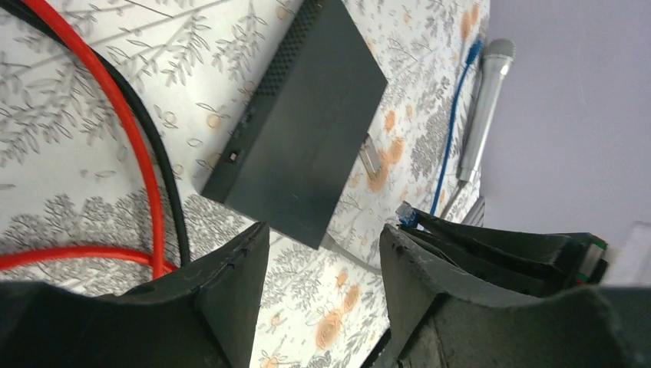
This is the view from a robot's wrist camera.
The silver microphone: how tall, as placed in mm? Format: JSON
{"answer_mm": 42}
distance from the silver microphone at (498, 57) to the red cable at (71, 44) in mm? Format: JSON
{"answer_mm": 557}
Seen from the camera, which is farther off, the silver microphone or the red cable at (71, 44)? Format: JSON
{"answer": "silver microphone"}
